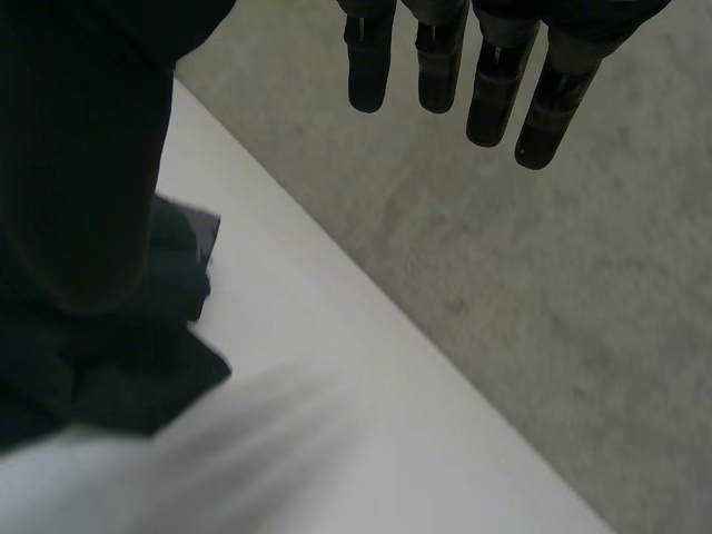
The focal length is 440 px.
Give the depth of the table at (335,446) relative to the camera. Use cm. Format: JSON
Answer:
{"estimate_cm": 45.2}
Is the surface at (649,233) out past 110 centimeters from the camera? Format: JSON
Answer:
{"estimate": false}
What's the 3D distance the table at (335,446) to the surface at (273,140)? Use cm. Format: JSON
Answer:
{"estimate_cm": 57.4}
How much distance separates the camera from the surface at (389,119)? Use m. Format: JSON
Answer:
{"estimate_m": 0.719}
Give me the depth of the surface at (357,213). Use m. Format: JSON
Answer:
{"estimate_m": 0.750}
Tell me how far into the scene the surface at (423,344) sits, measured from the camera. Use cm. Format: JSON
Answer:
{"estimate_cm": 67.8}
